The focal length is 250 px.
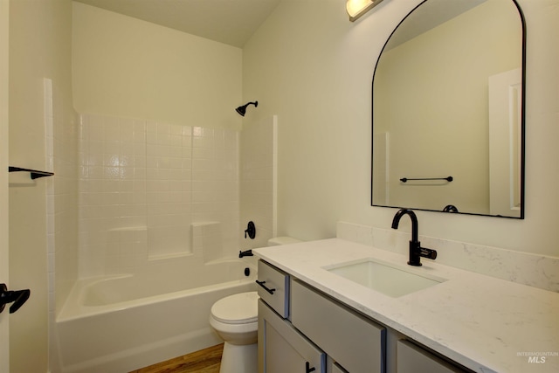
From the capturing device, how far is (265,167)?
2.33 meters

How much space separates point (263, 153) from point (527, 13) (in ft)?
6.11

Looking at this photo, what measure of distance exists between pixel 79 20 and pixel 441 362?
323 centimetres

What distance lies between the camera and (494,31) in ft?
2.95

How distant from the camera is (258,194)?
8.12ft

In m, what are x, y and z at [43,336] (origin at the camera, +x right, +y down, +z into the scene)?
(-1.30, 0.83, 1.37)

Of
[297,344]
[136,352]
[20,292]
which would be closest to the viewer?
[20,292]

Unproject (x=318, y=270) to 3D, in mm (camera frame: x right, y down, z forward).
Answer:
(145, 313, 927)

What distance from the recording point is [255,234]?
100 inches

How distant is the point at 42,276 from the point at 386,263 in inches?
72.0

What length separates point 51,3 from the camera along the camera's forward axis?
1.57 metres

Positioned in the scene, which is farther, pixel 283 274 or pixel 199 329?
pixel 199 329

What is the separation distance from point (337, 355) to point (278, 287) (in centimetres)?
36

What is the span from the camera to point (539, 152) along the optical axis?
30.9 inches

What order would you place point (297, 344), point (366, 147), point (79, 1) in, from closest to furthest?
1. point (297, 344)
2. point (366, 147)
3. point (79, 1)

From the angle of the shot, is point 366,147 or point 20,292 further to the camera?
point 366,147

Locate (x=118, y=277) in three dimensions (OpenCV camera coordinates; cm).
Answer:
(-146, 82, 225)

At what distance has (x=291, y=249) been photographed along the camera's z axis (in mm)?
1215

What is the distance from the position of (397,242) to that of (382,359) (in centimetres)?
64

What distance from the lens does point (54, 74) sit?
1.64 meters

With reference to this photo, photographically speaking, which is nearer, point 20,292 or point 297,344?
point 20,292

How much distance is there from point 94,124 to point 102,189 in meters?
0.59

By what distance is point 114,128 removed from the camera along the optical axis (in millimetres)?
2332
